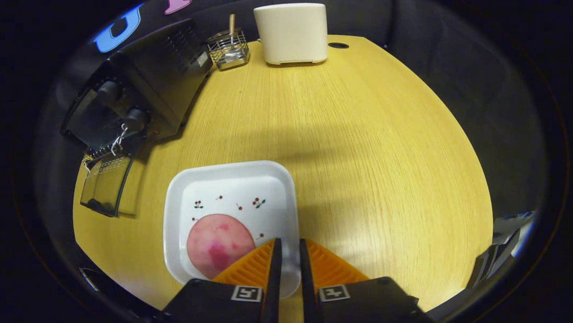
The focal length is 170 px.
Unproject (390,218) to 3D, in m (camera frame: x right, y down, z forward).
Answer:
(0.108, 0.066, 0.148)

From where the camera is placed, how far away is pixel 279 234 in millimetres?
154

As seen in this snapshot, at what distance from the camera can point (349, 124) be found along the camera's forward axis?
0.218 metres

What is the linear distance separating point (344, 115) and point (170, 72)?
273 mm

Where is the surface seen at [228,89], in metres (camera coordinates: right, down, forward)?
(-0.110, -0.158, 0.297)

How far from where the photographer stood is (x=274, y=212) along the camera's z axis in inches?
6.58

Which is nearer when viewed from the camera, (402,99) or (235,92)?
(402,99)

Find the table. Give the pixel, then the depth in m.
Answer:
[352,131], 0.211 m

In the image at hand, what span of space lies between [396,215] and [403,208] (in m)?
0.014

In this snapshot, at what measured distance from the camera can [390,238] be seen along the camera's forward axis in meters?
0.137

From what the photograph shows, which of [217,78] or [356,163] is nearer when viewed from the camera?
[356,163]

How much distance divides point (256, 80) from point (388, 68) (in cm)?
29.4

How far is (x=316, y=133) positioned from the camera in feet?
0.705

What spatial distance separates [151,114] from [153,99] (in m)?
0.024

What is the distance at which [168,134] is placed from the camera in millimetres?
217

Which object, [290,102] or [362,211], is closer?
[362,211]

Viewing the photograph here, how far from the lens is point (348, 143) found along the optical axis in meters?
0.201

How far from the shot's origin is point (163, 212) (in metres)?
0.163
